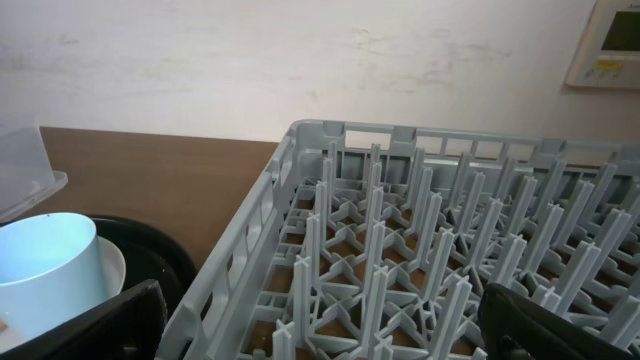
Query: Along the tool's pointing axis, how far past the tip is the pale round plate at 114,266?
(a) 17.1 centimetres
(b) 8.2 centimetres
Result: (a)
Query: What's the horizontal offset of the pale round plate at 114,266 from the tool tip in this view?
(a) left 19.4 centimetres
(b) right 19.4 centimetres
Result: (a)
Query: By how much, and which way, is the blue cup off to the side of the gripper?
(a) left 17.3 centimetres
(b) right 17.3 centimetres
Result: (a)
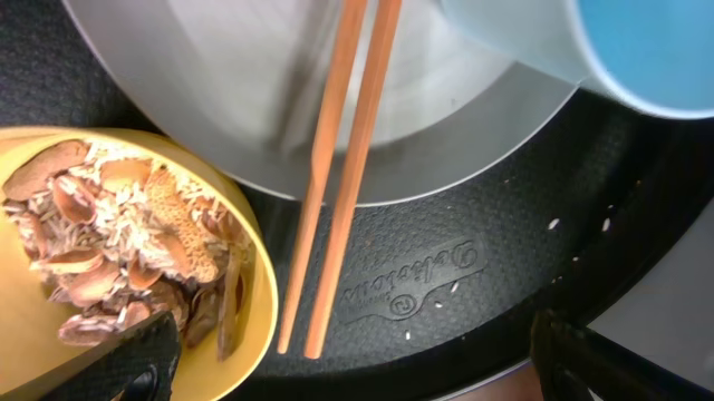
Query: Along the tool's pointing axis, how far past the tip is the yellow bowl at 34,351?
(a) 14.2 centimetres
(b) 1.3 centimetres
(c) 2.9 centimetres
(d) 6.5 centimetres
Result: (c)
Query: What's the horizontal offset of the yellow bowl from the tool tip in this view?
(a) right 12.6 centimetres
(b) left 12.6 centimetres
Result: (b)
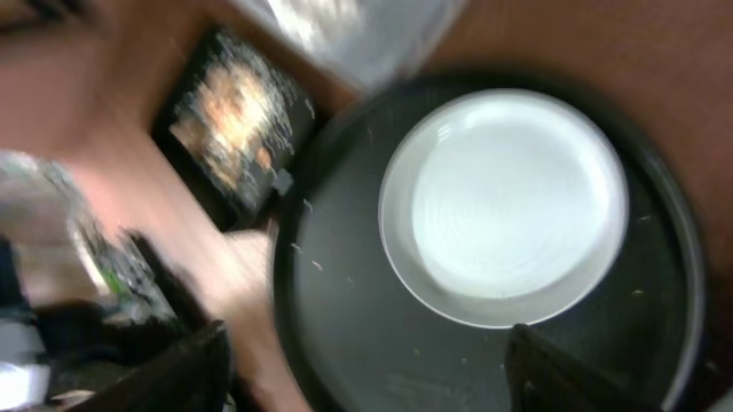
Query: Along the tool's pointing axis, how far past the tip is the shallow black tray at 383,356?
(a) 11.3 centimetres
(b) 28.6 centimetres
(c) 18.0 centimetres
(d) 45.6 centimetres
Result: (c)
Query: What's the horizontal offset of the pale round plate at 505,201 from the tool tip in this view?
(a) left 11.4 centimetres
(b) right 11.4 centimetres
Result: (b)
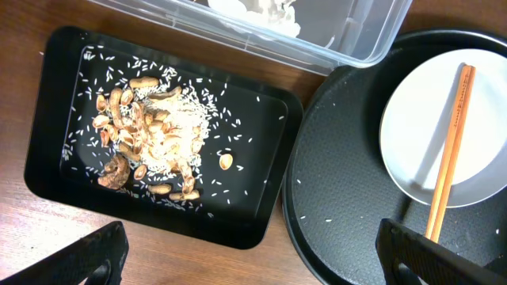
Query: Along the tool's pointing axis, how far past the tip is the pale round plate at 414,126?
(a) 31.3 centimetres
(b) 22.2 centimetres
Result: (b)
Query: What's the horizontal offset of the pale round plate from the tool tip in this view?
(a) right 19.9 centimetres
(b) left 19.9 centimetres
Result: (a)
